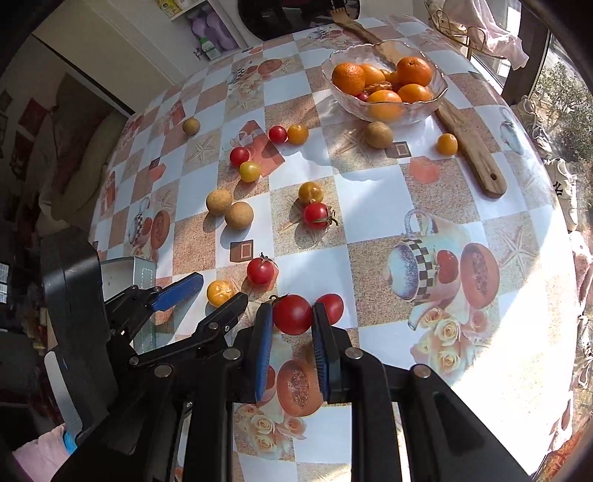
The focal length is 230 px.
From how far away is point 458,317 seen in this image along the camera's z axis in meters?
0.137

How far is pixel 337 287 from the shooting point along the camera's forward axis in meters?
0.174

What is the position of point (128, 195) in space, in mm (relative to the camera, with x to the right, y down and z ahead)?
(-282, -101, 313)

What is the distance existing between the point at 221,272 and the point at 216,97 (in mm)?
289

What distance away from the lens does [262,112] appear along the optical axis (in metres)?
0.246

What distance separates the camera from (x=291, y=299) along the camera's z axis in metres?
0.116

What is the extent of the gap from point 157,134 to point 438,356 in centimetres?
50.9

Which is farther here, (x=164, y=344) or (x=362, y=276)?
(x=164, y=344)

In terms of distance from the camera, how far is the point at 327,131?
0.209m

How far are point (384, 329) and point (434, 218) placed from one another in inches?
3.89

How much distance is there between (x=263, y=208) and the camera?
212 millimetres

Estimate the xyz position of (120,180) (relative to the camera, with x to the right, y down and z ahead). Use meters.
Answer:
(-0.335, -0.143, 0.339)

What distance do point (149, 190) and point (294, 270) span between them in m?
0.261

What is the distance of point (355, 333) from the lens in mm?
162

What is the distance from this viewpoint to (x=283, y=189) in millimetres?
210

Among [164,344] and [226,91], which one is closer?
[164,344]

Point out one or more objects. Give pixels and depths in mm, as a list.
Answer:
- red tomato [292,314]: 110 mm

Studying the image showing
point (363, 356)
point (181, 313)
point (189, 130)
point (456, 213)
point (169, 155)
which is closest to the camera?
point (363, 356)
